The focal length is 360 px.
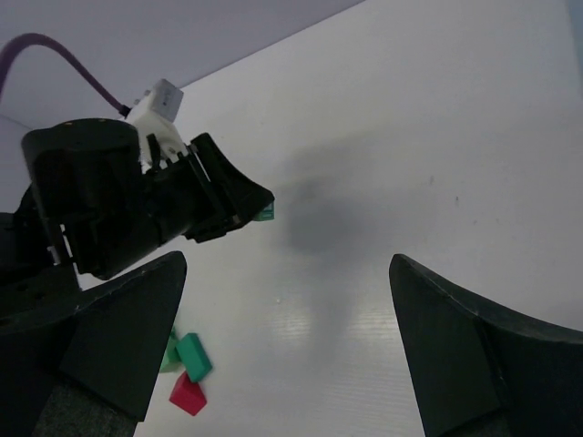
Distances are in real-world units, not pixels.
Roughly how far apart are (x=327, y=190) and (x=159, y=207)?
0.220 metres

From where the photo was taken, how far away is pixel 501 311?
86 millimetres

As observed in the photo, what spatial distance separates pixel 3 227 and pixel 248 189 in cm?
20.8

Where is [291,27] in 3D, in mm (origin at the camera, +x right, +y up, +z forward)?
(-14, 299, 564)

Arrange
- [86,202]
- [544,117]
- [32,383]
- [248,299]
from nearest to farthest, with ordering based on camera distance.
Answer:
1. [32,383]
2. [86,202]
3. [544,117]
4. [248,299]

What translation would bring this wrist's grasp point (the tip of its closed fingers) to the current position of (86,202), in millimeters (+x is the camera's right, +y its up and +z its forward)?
(-138, 28, 90)

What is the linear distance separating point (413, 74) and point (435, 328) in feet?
1.349

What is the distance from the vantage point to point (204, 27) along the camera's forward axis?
22.15 inches

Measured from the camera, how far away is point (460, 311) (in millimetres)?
85

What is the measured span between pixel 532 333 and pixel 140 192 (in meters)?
0.261

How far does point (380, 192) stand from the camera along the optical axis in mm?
420

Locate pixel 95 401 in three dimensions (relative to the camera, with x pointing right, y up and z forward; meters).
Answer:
(-0.050, -0.045, 0.086)

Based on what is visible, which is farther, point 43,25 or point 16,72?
point 16,72

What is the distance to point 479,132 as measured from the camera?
1.244 feet

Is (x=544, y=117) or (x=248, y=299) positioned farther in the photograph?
(x=248, y=299)

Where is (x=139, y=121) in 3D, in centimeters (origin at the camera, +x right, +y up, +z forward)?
(-14.0, 8.2, 31.1)

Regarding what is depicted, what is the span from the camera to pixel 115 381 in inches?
3.74

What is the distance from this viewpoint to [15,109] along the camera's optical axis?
0.769 metres

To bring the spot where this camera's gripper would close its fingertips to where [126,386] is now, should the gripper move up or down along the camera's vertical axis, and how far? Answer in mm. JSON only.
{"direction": "down", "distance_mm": 30}

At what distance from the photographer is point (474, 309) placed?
87 mm

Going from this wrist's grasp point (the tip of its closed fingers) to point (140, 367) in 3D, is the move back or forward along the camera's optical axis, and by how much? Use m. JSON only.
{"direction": "back", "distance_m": 0.039}

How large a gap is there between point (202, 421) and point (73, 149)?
39.2cm

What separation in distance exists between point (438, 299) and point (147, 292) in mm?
88

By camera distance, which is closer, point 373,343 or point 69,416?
point 69,416

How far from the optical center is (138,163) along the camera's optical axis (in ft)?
0.842

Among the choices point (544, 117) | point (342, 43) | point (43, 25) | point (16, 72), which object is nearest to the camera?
point (544, 117)

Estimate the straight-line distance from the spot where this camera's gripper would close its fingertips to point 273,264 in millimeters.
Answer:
325
